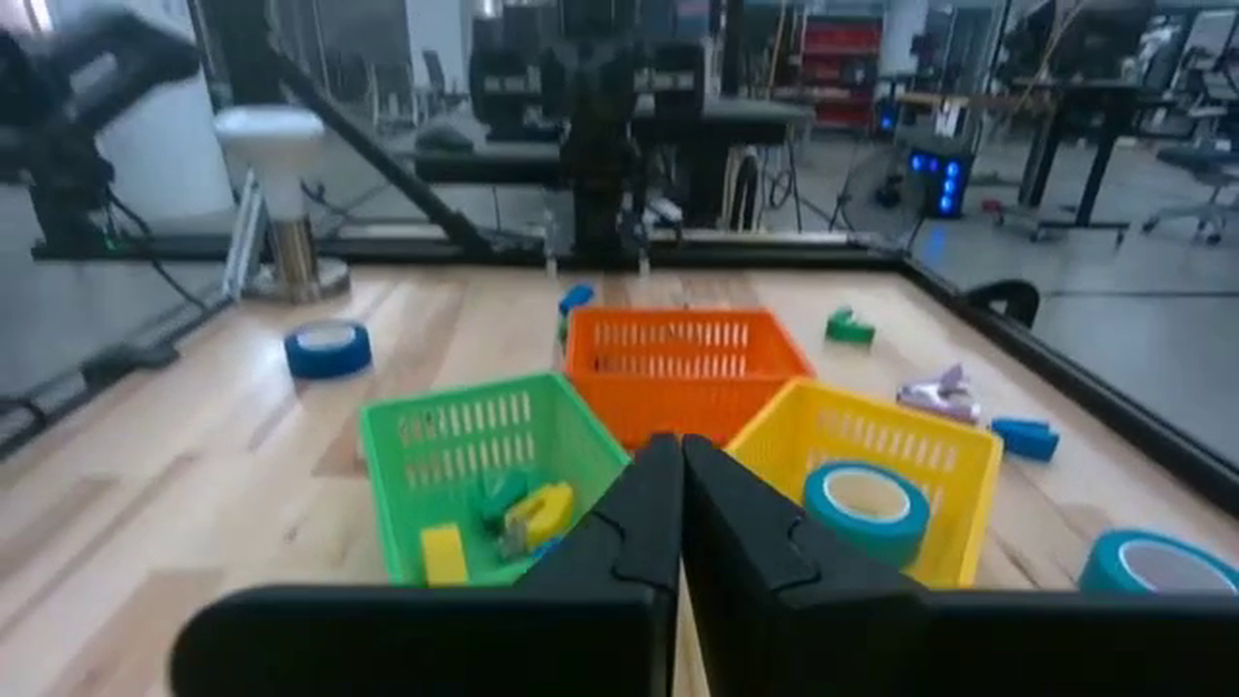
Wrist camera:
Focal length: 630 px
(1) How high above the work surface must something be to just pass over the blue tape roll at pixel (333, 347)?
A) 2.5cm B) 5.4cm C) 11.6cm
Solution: A)
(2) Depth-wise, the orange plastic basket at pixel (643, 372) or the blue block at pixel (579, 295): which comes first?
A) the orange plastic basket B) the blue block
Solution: A)
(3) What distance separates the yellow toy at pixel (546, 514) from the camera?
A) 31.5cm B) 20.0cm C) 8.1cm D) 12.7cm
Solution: A)
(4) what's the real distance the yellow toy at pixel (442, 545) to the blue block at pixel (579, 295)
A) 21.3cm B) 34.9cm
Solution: B)
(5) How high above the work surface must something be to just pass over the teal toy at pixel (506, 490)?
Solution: 2.0cm.
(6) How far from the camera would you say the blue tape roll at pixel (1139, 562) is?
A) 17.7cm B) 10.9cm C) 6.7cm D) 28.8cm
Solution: D)
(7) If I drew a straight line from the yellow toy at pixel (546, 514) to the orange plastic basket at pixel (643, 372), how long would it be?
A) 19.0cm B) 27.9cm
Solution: A)
